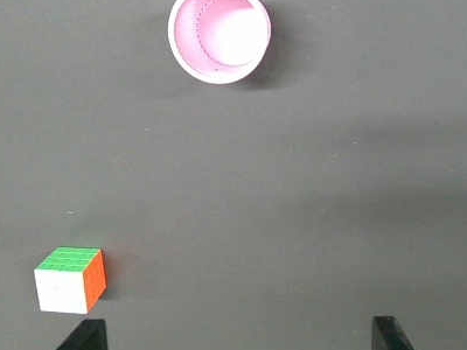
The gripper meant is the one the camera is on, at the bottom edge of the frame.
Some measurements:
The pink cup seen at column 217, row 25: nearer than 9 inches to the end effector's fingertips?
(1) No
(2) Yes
(1)
